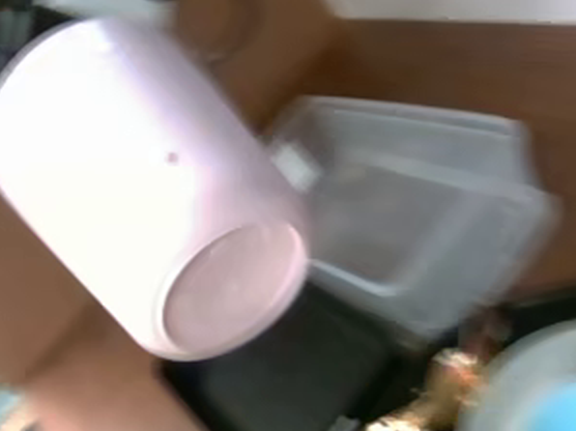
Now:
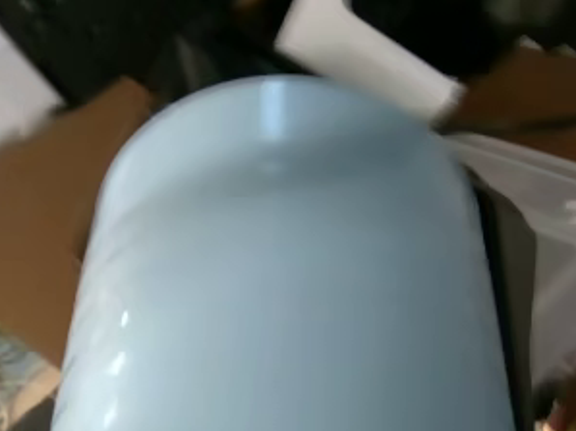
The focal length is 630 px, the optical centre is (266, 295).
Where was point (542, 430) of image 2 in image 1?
[461, 359]
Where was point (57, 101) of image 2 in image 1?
moved
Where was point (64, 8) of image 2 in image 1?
moved
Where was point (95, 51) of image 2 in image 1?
moved
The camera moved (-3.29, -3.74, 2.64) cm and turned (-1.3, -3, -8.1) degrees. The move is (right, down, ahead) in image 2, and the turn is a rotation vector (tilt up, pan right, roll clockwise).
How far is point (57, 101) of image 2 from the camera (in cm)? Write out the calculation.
In image 1: it moved, so can't triangulate
Depth ≈ 21.3 cm
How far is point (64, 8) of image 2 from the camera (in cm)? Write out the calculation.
In image 1: it moved, so can't triangulate
Depth ≈ 19.3 cm
